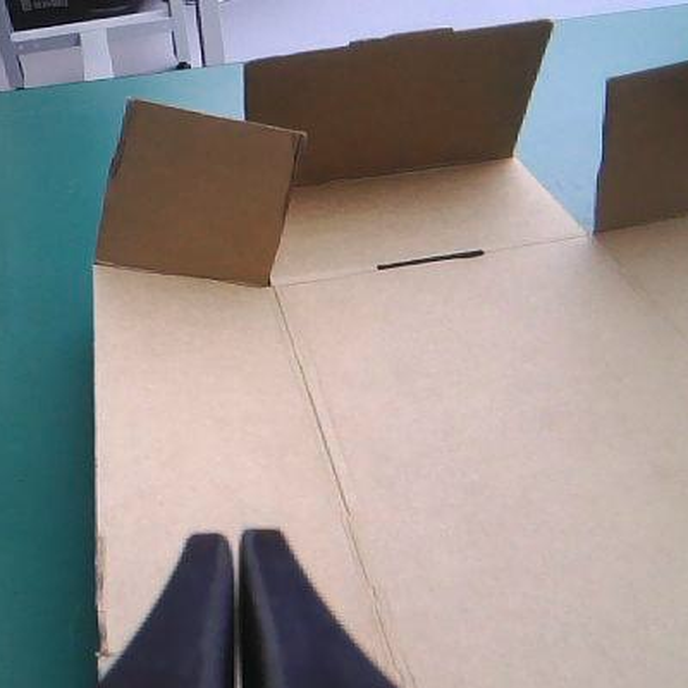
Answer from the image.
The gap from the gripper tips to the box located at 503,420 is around 27.9 cm.
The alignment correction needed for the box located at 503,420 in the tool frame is 12.1 cm right and 8.0 cm down.
